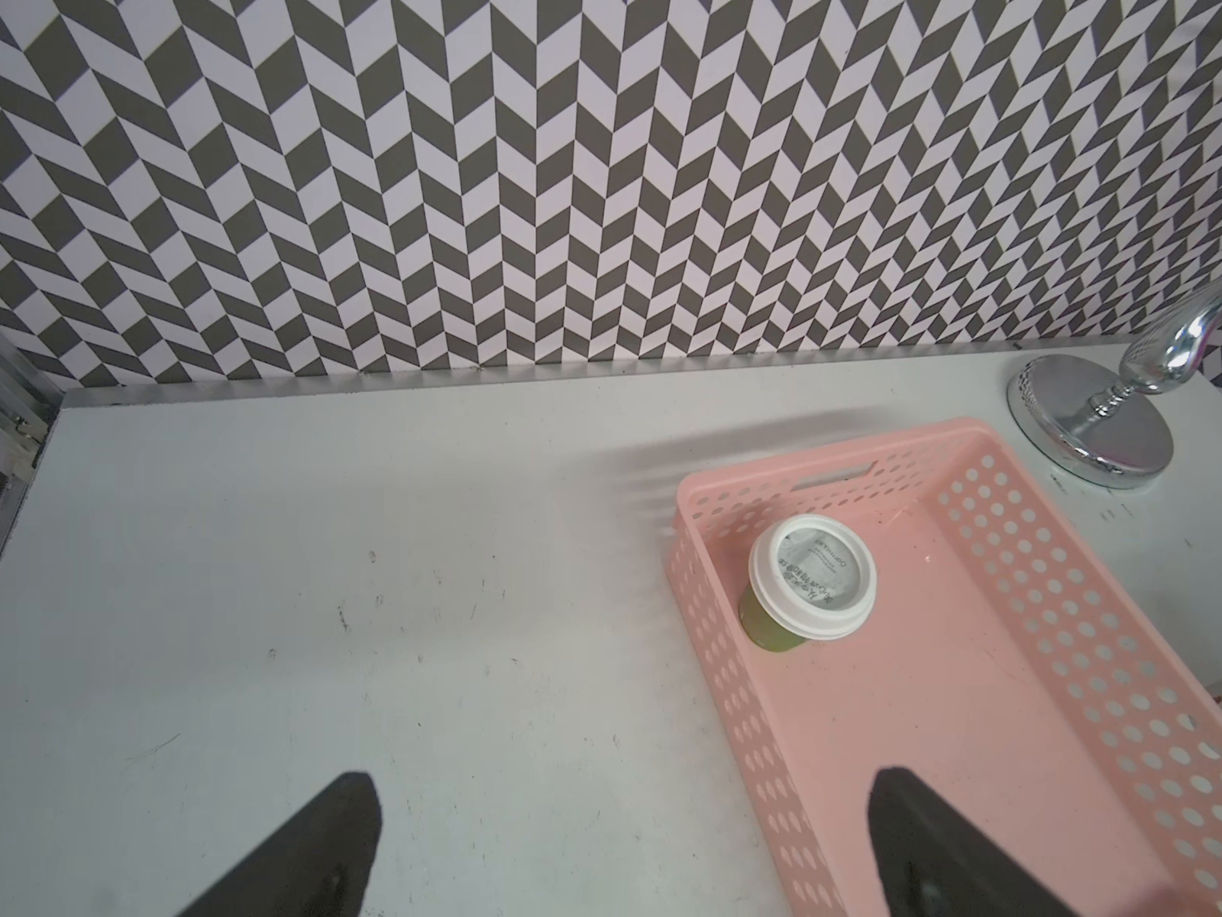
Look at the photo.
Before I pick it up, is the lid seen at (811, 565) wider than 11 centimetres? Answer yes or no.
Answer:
No.
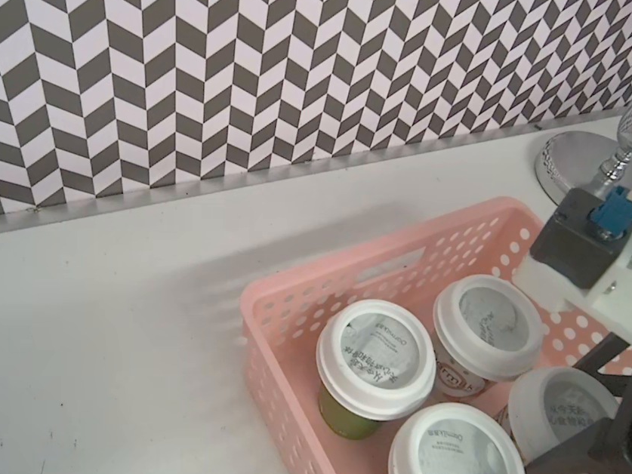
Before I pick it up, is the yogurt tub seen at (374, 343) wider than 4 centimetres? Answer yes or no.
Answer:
Yes.
